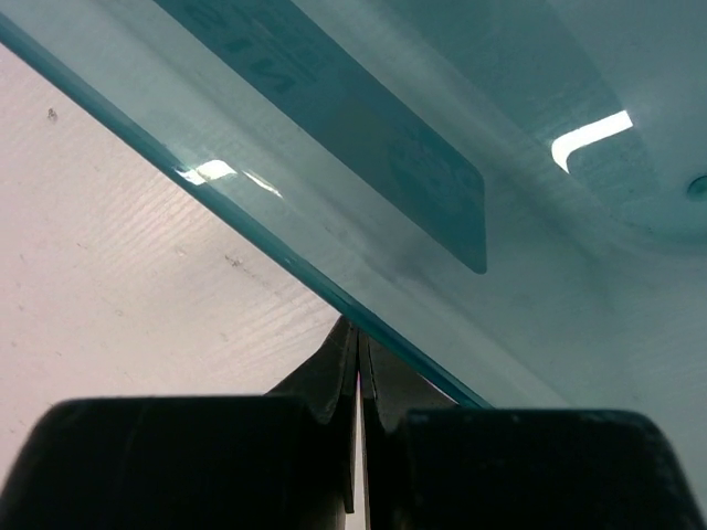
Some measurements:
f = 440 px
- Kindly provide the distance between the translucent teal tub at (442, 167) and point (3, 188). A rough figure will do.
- 17cm.
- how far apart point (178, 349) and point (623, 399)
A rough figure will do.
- 19cm.
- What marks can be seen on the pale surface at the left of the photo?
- It has a faint wood-like grain with a few small dark specks or scuffs.
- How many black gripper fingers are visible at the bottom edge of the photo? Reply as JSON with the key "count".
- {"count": 2}
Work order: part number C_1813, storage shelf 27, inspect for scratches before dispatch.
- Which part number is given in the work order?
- The part number in the work order is C_1813.
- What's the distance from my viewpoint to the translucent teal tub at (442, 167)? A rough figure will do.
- 14cm.
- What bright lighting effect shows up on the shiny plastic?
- White glare from reflected light
